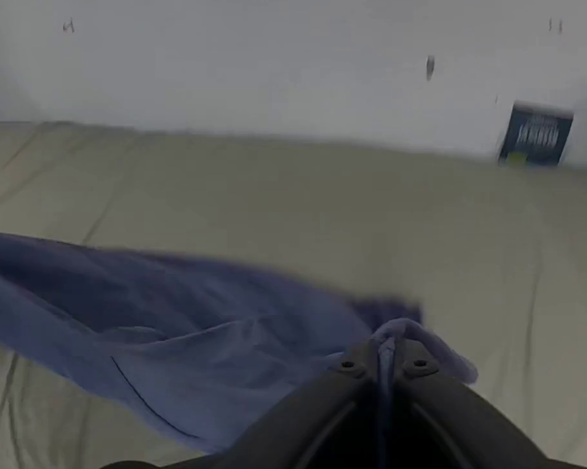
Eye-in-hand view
What distance separates the surface at (269, 328) from the camera, in millimetres? Roughly is fine.
414 millimeters.

Which is closer to where the photo was taken from, the surface at (211, 100) or the surface at (102, 397)?
The surface at (102, 397).

Checking: how far is the surface at (504, 88) from my camera right now, in millimetres? Roughly is fine.
689 millimeters.

What distance is the surface at (347, 371) from the camera at, in millimetres? Roughly is fine.
93 millimeters.

Estimate the true distance between the surface at (102, 397) and the surface at (347, 371). I need it in millimetres. Roughly is fine.
395 millimeters.

I'd like the distance from the camera to the surface at (512, 102). I need it in millimetres. Roughly is fine.
705 millimeters.

I'm checking: the surface at (415, 37) further than 1300 millimeters from the camera? Return a boolean.
False

